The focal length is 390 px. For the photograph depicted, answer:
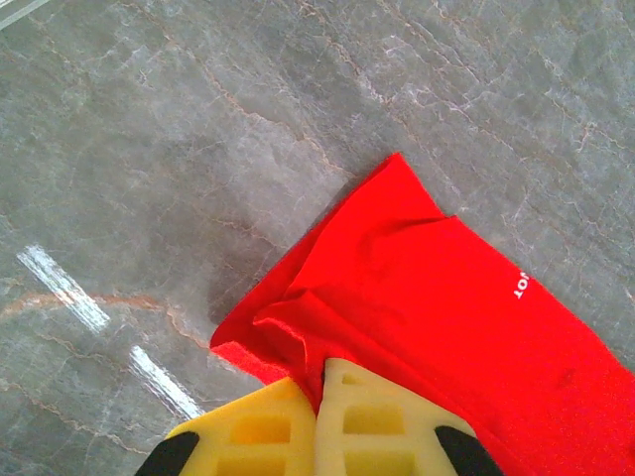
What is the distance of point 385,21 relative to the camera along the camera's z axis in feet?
0.700

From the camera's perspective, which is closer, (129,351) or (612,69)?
(129,351)

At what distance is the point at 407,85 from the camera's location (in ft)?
0.733

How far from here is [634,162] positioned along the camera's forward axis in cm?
28.2

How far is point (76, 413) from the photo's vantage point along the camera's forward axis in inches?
8.19

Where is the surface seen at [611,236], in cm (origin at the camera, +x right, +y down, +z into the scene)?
(22.5, -0.2, 29.0)

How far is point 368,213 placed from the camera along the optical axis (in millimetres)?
227

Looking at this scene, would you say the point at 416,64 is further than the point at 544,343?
No

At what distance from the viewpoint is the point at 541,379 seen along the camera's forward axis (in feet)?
0.947

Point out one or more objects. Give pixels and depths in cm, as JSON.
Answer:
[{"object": "t-shirt", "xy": [446, 317], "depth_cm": 25.4}]

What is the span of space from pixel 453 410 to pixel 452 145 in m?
0.179

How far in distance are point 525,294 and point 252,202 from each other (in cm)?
19.8

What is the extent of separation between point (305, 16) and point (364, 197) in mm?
101

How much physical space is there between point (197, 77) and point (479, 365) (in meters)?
0.253

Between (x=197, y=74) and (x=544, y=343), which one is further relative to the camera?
(x=544, y=343)

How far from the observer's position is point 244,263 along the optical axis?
0.713 feet

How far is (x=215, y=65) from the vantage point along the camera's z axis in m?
0.194

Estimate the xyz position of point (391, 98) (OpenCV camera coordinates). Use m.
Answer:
(0.045, -0.080, 0.222)
